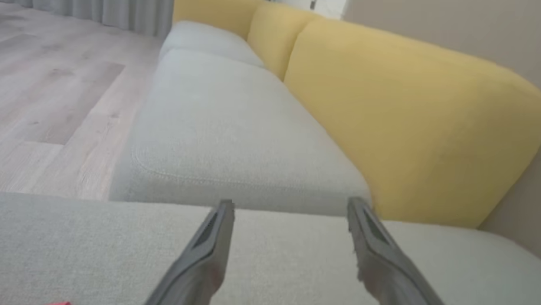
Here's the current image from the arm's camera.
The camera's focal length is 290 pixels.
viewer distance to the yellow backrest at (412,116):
26.2 inches
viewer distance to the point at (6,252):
10.4 inches
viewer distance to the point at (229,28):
102.3 inches
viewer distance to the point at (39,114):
48.3 inches
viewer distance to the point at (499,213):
28.1 inches
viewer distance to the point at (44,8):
118.1 inches
